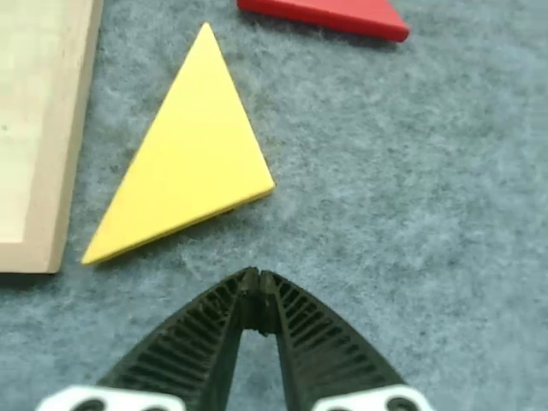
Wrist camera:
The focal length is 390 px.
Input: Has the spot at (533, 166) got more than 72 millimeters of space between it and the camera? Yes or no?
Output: yes
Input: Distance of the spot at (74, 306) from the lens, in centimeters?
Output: In this image, the depth of the spot at (74, 306) is roughly 13.4 centimeters.
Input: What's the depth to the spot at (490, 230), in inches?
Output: The camera is separated from the spot at (490, 230) by 5.9 inches.
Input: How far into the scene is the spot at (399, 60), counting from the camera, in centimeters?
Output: The spot at (399, 60) lies at roughly 15.6 centimeters from the camera.
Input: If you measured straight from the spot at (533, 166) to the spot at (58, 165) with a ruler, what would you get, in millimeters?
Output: Going straight from the spot at (533, 166) to the spot at (58, 165) covers 177 millimeters.
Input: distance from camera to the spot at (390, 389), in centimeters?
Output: From the lens, the spot at (390, 389) is about 7.6 centimeters away.
